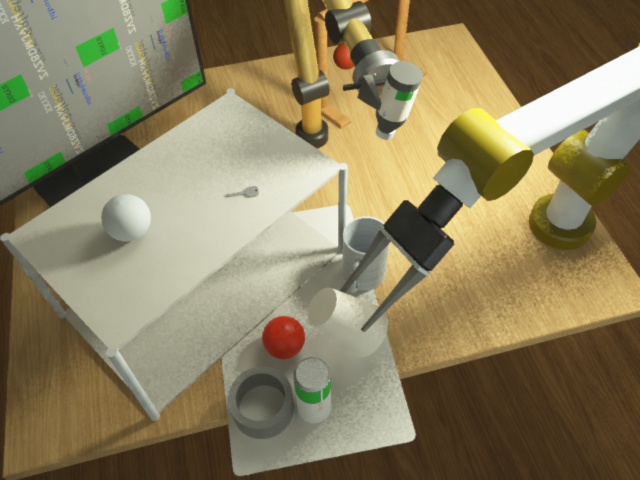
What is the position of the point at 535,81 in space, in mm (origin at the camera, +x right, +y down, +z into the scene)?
(926, -681, 2579)

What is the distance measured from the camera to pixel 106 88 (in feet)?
3.727

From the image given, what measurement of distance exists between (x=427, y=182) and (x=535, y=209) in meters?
0.219

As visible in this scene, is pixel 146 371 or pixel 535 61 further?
pixel 535 61

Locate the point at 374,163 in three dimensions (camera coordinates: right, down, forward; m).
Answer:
(0.115, -0.162, 1.270)

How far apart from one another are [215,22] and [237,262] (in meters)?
2.096

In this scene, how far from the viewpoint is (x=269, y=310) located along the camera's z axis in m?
1.053

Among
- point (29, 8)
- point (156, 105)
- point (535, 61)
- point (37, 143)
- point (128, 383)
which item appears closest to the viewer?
point (128, 383)

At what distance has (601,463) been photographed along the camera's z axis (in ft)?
5.360

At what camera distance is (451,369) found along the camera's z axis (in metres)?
1.803

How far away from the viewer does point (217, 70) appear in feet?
4.797

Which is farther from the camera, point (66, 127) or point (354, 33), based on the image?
point (66, 127)

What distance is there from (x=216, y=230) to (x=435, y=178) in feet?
1.059

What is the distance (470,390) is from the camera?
1763mm

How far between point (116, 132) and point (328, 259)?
0.507 metres

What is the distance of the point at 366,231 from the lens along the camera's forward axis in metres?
1.068

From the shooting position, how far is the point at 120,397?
0.972 metres

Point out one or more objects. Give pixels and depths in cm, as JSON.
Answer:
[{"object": "ball", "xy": [342, 57], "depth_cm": 128.8}, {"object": "bottle", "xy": [397, 97], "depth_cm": 86.7}]
